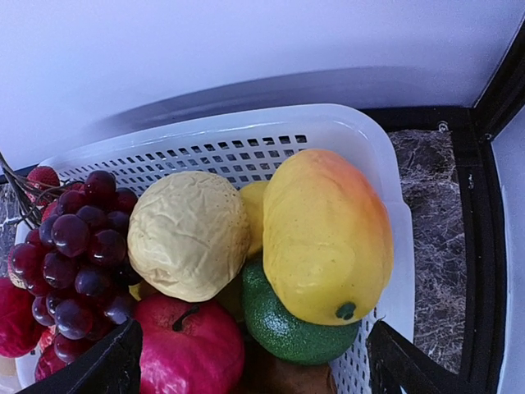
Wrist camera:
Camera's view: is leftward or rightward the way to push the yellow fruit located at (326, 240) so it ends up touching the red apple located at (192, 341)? Leftward
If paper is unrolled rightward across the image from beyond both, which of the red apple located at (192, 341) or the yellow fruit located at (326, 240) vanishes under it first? The red apple
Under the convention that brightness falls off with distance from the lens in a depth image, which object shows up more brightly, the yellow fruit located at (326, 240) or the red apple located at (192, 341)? The yellow fruit
